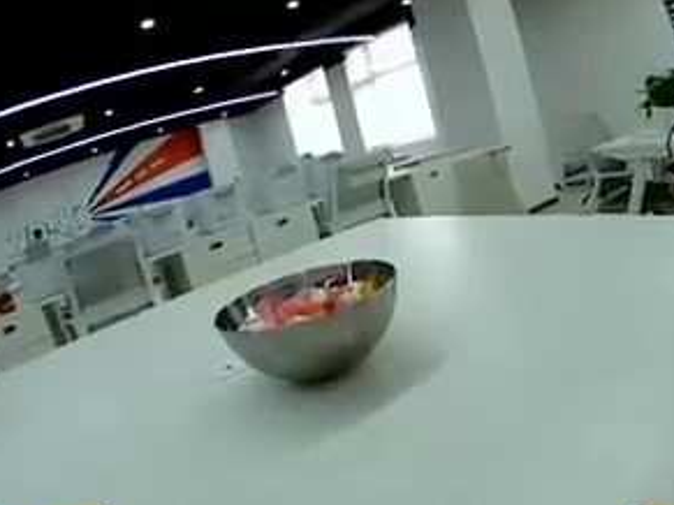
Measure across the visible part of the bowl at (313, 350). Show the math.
Actual span ≈ 16.6 cm
Opposite edges: (232, 351), (394, 301)
Span in the image = √((394 - 232)² + (351 - 301)²) = 170 px
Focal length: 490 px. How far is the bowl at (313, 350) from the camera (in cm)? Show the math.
Depth = focal length × actual span / span in the image = 490 × 16.6 / 170 = 47.8 cm
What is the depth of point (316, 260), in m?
1.102
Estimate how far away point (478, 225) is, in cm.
103.0
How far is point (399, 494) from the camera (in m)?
0.311
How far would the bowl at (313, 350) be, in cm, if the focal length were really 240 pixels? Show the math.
Depth = focal length × actual span / span in the image = 240 × 16.6 / 170 = 23.4 cm
